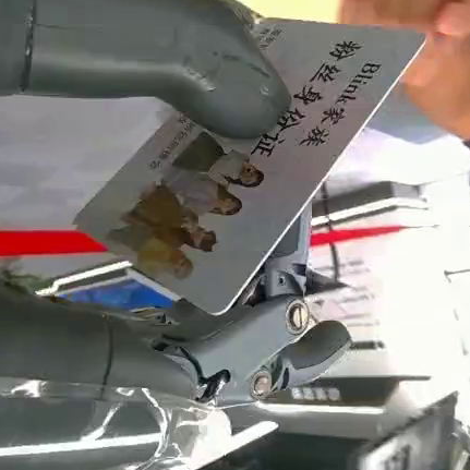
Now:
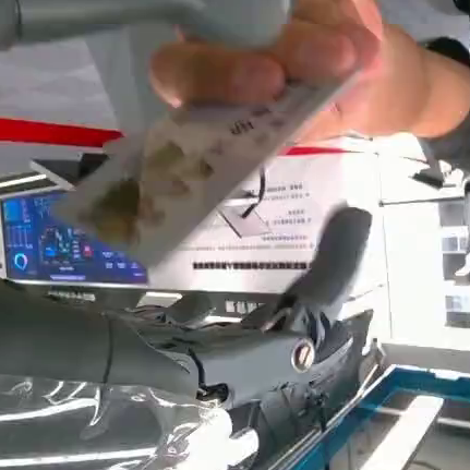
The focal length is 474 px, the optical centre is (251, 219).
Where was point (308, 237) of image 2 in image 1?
[372, 313]
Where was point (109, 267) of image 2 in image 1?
hidden
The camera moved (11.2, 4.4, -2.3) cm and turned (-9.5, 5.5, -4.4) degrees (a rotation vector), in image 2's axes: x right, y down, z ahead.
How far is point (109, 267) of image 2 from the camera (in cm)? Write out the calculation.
Match in image 1: hidden, so can't triangulate
Depth ≈ 628.8 cm
